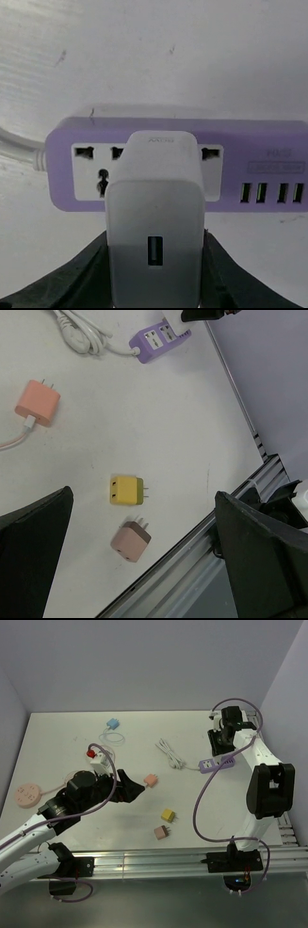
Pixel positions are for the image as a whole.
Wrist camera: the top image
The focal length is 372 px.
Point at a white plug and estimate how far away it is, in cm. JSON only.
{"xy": [153, 242], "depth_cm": 11.9}
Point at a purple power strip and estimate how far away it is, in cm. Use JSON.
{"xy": [276, 171], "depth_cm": 20.9}
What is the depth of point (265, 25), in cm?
20.8
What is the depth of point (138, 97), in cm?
22.0
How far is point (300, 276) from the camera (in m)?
0.277
